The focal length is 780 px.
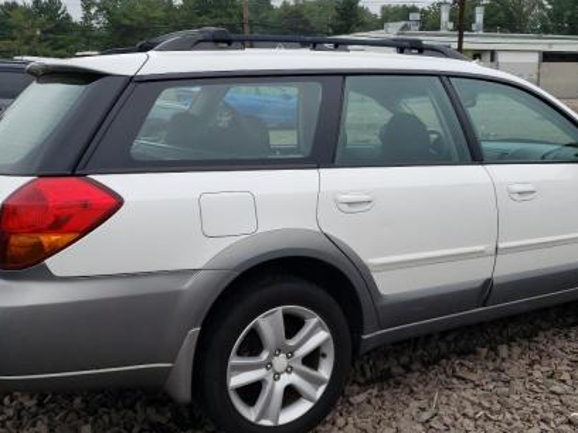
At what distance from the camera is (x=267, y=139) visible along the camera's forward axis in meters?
3.26

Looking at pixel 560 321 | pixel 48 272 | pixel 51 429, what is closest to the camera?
pixel 48 272

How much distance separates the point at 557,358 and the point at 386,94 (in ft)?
5.87

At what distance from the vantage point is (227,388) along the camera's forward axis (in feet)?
10.0

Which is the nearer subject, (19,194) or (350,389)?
(19,194)

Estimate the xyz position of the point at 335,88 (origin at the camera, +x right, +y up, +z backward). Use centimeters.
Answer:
(20, 56, -345)

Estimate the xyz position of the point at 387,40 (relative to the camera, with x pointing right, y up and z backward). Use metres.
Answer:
(0.52, 0.93, -4.11)

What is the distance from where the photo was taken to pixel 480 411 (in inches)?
142

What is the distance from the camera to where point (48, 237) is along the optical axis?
9.05ft

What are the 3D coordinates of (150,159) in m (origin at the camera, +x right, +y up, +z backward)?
(-0.52, 0.21, -2.96)

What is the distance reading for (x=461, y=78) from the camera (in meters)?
3.89

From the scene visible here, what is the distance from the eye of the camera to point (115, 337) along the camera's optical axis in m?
2.84

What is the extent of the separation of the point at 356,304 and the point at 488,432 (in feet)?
2.68

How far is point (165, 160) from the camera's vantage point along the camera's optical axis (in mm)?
2991

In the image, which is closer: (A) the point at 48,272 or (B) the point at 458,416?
(A) the point at 48,272

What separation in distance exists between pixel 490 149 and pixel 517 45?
54626mm

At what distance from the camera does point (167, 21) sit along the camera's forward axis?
249ft

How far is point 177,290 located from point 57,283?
419mm

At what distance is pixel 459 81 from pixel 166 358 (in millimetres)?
2022

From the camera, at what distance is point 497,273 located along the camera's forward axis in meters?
3.80

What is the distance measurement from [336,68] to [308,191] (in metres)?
0.65

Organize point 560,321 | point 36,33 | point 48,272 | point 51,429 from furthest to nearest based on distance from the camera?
point 36,33 → point 560,321 → point 51,429 → point 48,272

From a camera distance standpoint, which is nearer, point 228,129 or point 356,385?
point 228,129
